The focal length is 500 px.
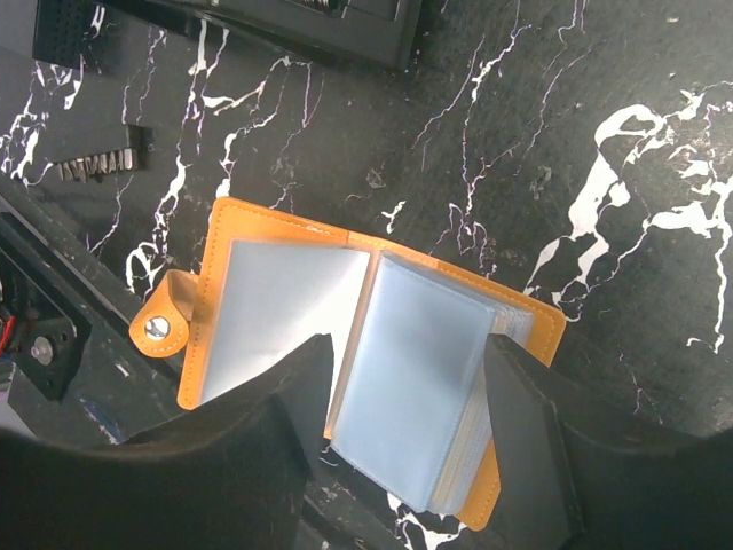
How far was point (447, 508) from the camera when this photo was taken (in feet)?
0.660

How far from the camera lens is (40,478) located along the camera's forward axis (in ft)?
0.129

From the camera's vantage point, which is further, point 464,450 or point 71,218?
point 71,218

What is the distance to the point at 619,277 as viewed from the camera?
17.4cm

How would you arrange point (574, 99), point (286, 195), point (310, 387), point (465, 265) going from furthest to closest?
point (286, 195) → point (465, 265) → point (574, 99) → point (310, 387)

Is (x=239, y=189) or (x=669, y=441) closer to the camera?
(x=669, y=441)

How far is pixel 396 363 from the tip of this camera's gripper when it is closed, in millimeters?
58

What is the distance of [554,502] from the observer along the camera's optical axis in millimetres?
75

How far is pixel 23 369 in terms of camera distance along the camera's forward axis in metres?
0.379

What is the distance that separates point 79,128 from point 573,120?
0.293 meters

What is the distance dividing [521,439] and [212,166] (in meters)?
0.226

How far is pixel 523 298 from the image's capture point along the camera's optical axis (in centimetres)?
18.8

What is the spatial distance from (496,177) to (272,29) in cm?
9.7

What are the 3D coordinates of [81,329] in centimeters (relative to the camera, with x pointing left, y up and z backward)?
(18.6, -3.6, -34.3)

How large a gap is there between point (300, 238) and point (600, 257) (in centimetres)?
12.1

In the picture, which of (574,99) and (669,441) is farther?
(574,99)

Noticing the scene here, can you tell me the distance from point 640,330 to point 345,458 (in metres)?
0.137

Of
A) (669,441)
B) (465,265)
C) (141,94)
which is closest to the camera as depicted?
(669,441)

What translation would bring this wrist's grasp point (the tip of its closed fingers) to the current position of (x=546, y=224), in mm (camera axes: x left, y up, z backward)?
(-57, 40, -37)

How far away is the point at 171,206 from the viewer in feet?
0.951

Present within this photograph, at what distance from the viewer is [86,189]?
1.072ft

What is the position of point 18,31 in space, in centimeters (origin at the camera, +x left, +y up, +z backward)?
(19.3, 13.6, -29.7)

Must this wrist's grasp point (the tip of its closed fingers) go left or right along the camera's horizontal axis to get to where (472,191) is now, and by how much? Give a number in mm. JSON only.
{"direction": "right", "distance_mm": 31}

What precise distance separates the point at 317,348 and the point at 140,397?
0.805ft

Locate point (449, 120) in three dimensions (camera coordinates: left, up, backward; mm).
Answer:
(-34, 63, -201)

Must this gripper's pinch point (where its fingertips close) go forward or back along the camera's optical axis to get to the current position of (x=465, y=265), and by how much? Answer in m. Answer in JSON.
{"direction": "forward", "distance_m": 0.056}

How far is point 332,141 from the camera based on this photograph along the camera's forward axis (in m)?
0.231
